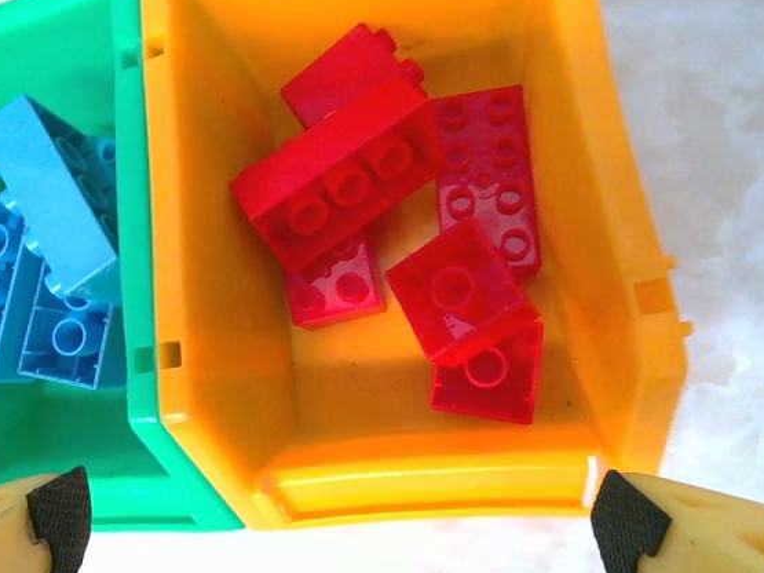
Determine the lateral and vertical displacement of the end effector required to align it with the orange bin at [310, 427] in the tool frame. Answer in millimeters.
Shift 10 millimeters to the left and 62 millimeters down.
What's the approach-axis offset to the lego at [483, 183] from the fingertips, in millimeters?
It's 112 millimeters.
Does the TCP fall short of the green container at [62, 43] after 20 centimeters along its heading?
no
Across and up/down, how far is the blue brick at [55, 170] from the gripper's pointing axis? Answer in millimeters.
To center the blue brick at [55, 170] on the tool axis, the gripper moves 84 millimeters to the left and 37 millimeters up.
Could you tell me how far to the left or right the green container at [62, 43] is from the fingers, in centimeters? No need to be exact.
Roughly 9 centimeters to the left.
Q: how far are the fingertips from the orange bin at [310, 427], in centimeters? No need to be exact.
Around 11 centimeters, I'd say.
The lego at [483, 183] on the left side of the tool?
no
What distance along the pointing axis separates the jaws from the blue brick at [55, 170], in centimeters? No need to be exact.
About 9 centimeters, forward only.
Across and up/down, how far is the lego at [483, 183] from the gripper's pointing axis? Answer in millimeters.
To center the lego at [483, 183] on the tool axis, the gripper moves 50 millimeters to the right and 27 millimeters up.
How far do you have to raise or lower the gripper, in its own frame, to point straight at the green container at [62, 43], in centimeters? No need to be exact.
Move 7 centimeters up.
